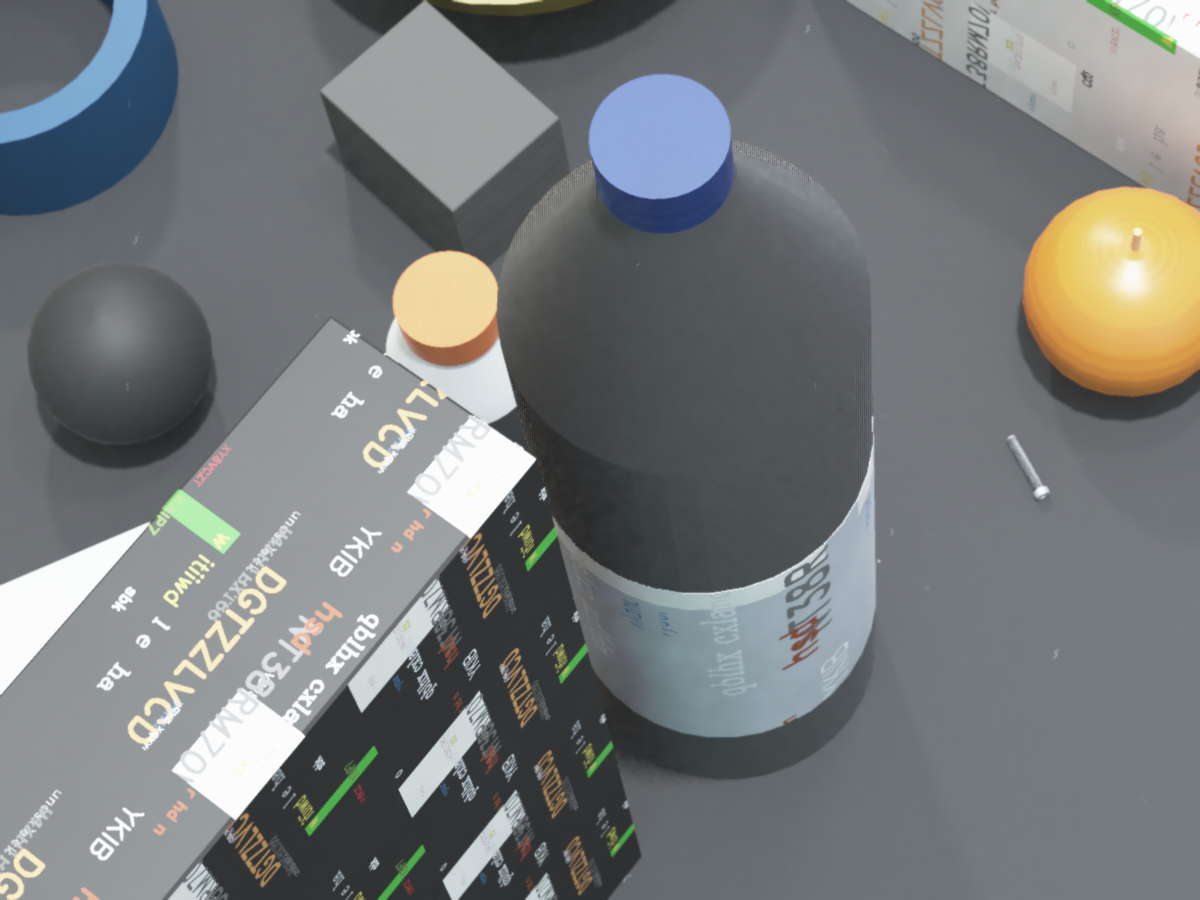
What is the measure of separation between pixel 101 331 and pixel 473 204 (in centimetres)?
12.0

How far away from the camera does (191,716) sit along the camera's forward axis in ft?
2.081

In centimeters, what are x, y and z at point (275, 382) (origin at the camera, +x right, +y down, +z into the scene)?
(-6.9, -1.4, 66.2)

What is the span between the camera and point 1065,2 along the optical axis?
0.934 m

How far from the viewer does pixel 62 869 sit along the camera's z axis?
2.046 ft

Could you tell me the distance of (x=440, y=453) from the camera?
65.3 centimetres

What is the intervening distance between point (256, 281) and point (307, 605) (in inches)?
15.00

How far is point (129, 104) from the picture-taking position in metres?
1.004

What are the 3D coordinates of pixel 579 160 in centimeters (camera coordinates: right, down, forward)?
(-0.7, -9.4, 101.7)

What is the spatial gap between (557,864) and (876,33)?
0.322 m

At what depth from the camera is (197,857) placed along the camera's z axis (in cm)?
62.2

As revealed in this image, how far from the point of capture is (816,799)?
0.924 meters

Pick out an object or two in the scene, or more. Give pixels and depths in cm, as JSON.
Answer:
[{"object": "bottle", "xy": [702, 431], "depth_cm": 70.9}, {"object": "block", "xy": [445, 135], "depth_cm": 97.0}]

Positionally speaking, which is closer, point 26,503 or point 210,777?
point 210,777

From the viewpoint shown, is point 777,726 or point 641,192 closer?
point 641,192

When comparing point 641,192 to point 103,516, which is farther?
point 103,516

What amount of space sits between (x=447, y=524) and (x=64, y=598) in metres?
0.312

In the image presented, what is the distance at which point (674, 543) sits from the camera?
29.81 inches
